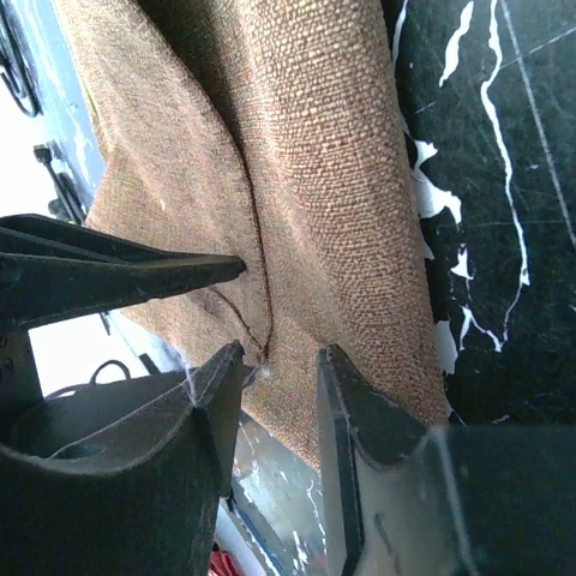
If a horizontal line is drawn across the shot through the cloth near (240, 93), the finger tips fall below it.
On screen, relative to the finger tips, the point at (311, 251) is higher.
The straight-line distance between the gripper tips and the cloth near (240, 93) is 3 in.
